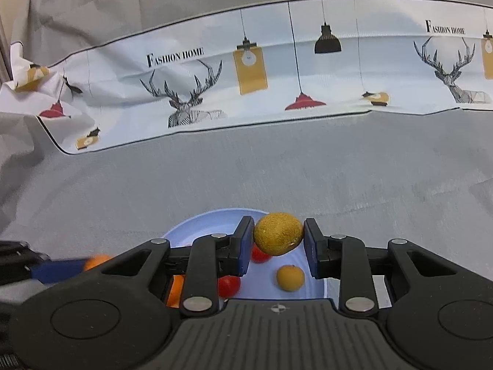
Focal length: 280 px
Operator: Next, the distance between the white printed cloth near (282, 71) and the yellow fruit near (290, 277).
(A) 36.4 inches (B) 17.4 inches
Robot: B
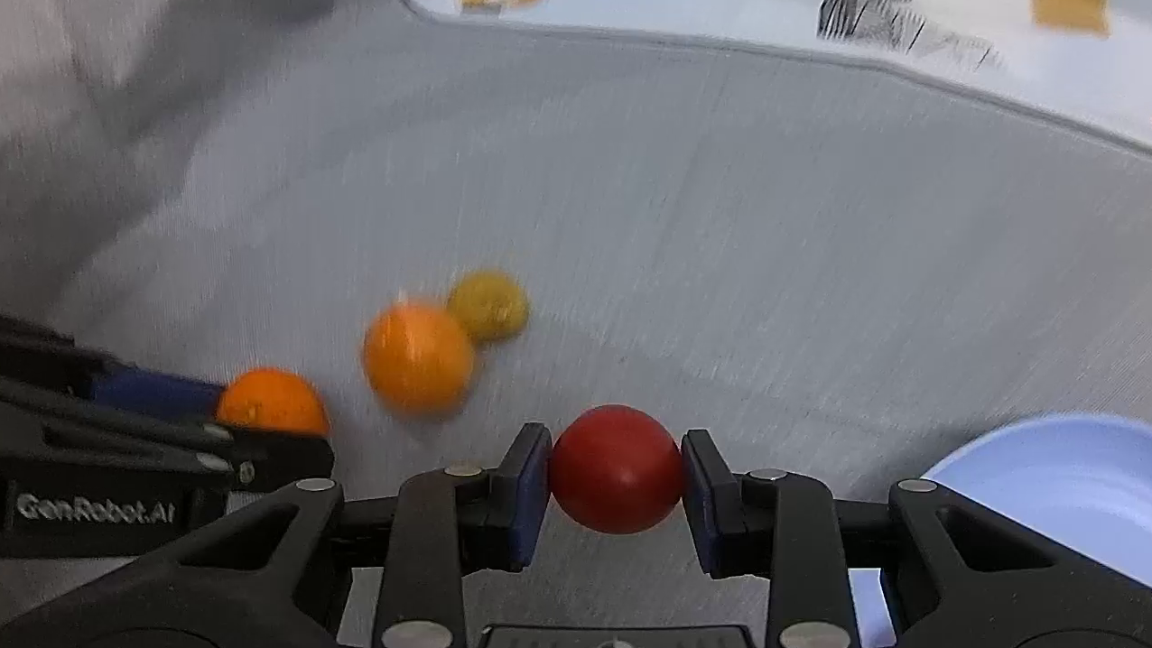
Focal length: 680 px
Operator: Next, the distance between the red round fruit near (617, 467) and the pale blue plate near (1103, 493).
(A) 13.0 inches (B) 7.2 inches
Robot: B
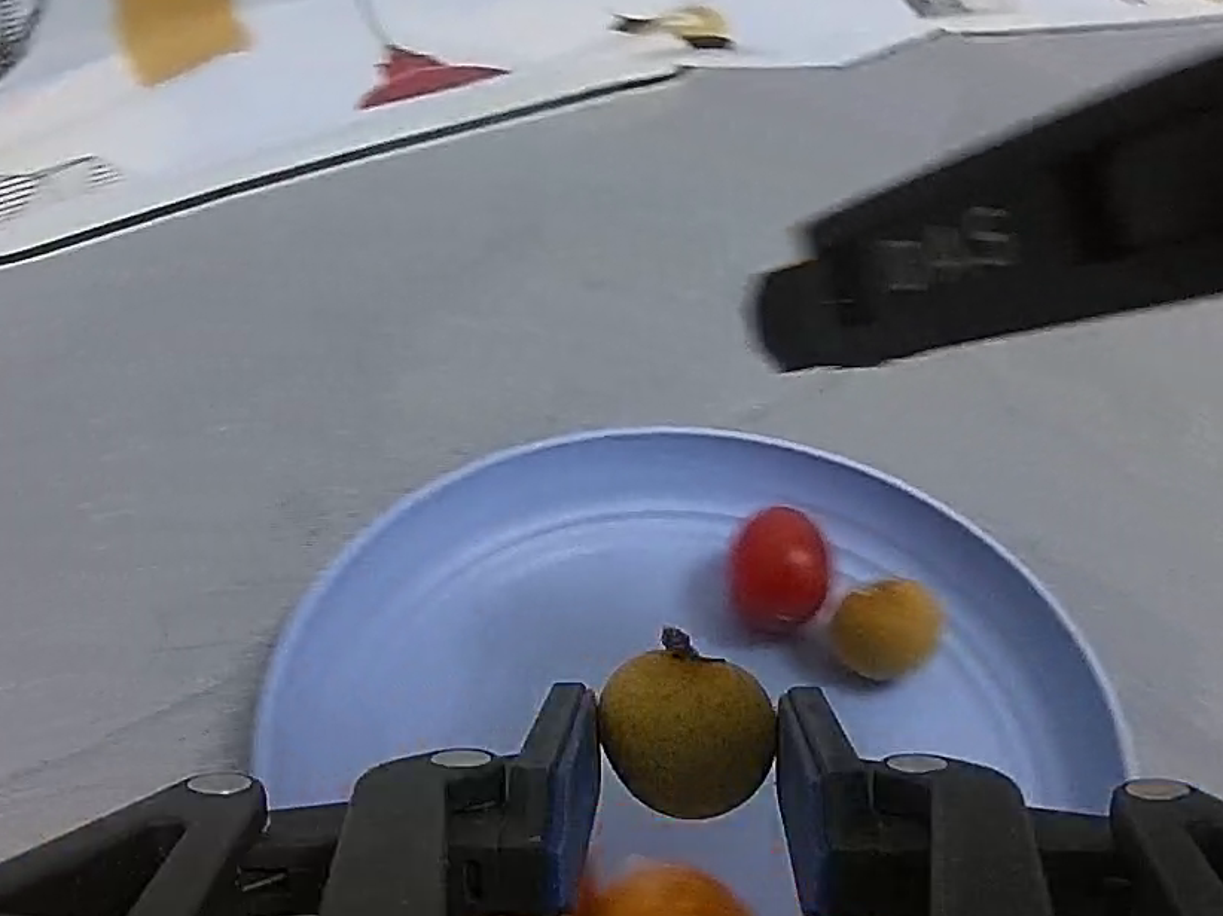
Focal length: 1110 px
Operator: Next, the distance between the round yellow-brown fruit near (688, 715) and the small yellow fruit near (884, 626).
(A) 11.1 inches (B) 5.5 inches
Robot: B
